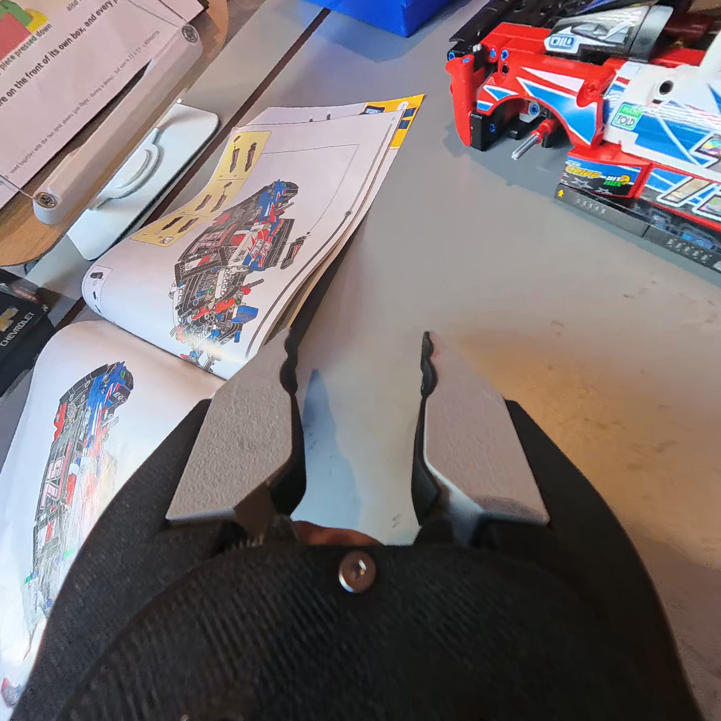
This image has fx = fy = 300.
Farther one, the spot at pixel [569, 494] or the spot at pixel [488, 241]? Answer in a sentence.
Between the spot at pixel [569, 494] and the spot at pixel [488, 241], the one lying at greater depth is the spot at pixel [488, 241].
Does the spot at pixel [470, 437] lie beyond 1.7 inches of the camera?
yes
In this picture, how far from the camera is the spot at pixel [79, 463]? Answer in a sentence.
The depth at the spot at pixel [79, 463] is 7.3 inches.
Looking at this photo, what's the depth of the spot at pixel [45, 52]? Answer in a sentence.
The estimated depth of the spot at pixel [45, 52] from the camera is 9.2 inches.
